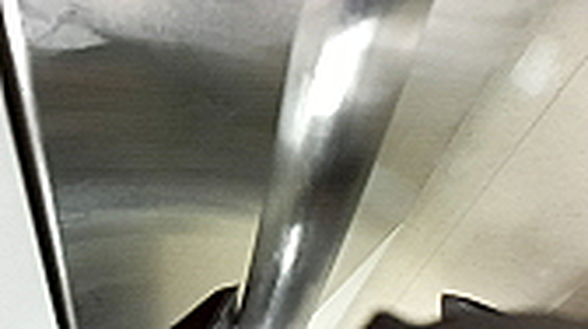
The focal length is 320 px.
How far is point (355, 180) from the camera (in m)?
0.104
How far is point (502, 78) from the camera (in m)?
0.689
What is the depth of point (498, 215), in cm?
73.7
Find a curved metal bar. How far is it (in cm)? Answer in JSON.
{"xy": [358, 33], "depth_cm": 8.2}
